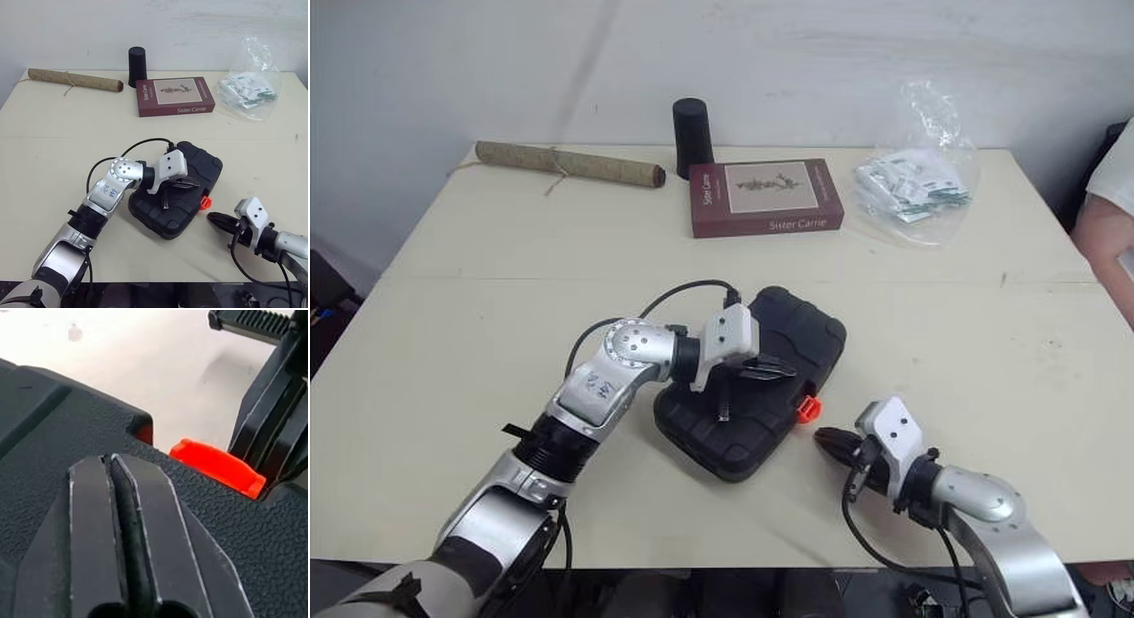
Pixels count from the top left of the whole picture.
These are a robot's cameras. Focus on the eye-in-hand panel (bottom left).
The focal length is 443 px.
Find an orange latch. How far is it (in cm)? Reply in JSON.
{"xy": [218, 467], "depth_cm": 13.8}
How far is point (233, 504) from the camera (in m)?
0.11
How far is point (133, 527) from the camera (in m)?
0.07
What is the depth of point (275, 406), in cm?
17.1
